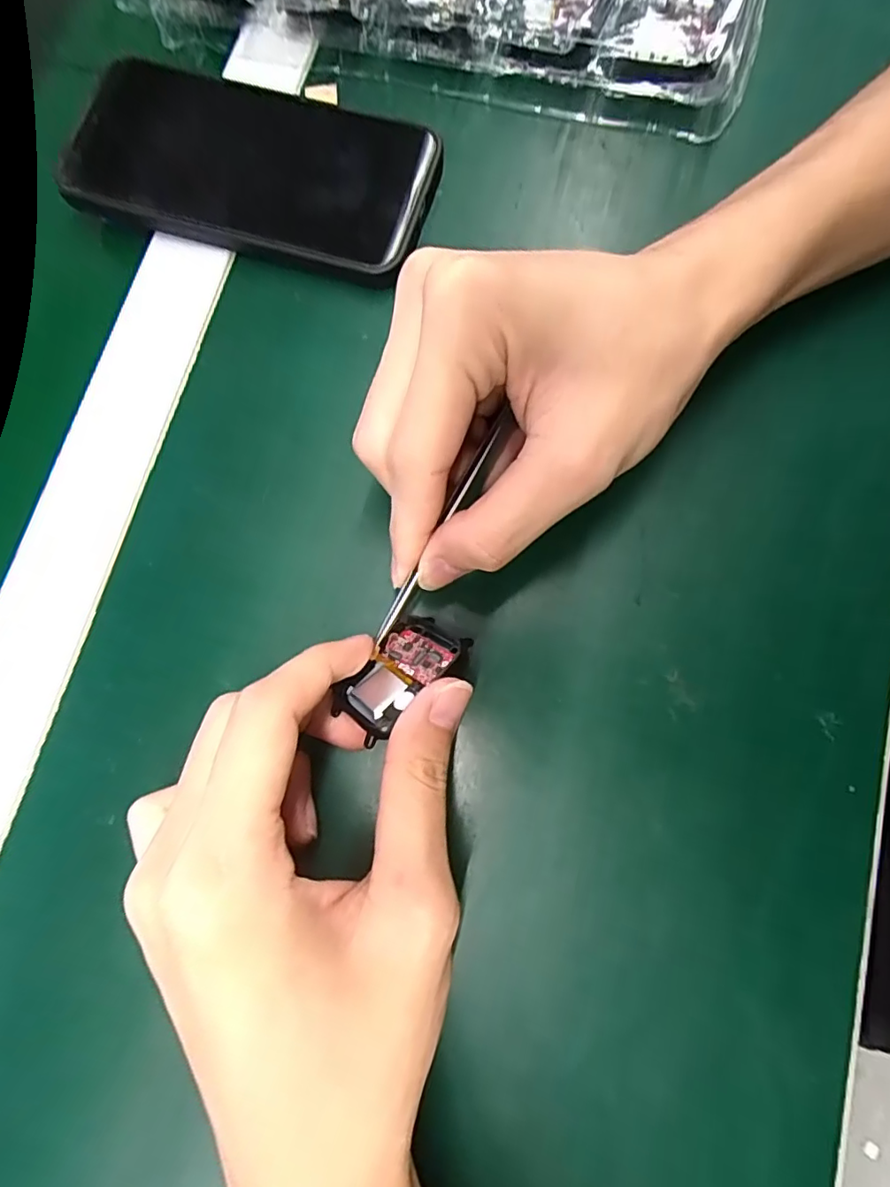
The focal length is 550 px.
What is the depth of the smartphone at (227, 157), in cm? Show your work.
Edge pixels: (75, 130), (427, 215)
Real size parallel to the image plane ≈ 16.2 cm
Size in pixels = √((427 - 75)² + (215 - 130)²) = 362 px
Depth = focal length · real size / size in pixels = 550 · 16.2 / 362 = 24.6 cm
